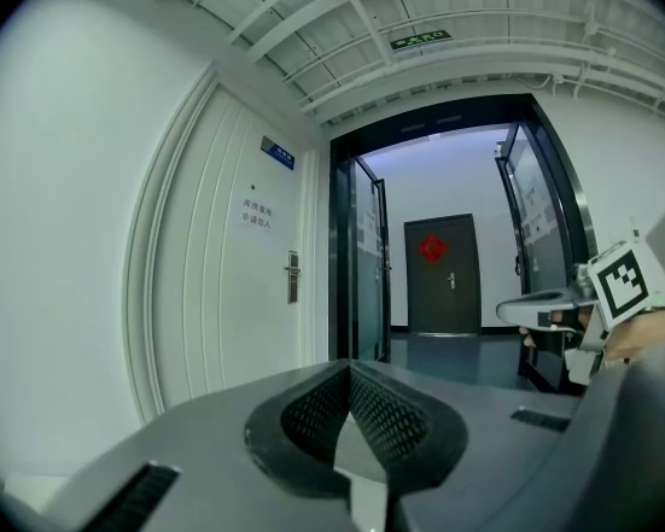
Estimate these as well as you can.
**Question:** How far from the camera would you say the spot at (356,118) is? In feet, please. Tell me briefly.
**Answer:** I'd estimate 5.2 feet.

**Question:** Point to a red ornament, then give the depth in feet.
**Answer:** (433,247), 11.3 feet

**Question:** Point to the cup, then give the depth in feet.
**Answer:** I can't tell, because I don't see any cup.

